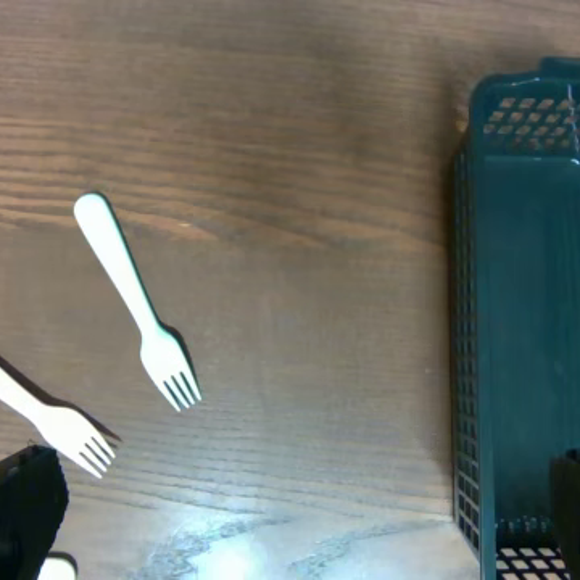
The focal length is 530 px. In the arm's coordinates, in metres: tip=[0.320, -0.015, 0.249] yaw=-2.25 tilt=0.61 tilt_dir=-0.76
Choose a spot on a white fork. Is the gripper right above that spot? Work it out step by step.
White fork: pixel (161, 355)
Spot straight below the gripper: (276, 398)
Gap right in the picture ≈ -0.076 m
Gap up in the picture ≈ 0.029 m
Picture right, in the arm's axes = (cos(yaw), sin(yaw)) = (cos(-2.25), sin(-2.25)) = (-0.628, -0.778)
Picture up, in the arm's axes = (-sin(yaw), cos(yaw)) = (0.778, -0.628)
Move = gap right · picture right + gap up · picture up = -0.076 · (-0.628, -0.778) + 0.029 · (0.778, -0.628) = (0.070, 0.041) m
New position = tip + move = (0.320, -0.015) + (0.070, 0.041) = (0.390, 0.026) m
Distance to move = √(0.070² + 0.041²) = 0.081 m
Lined up (within 0.02 m)? 0.081 ≥ 0.02, so no
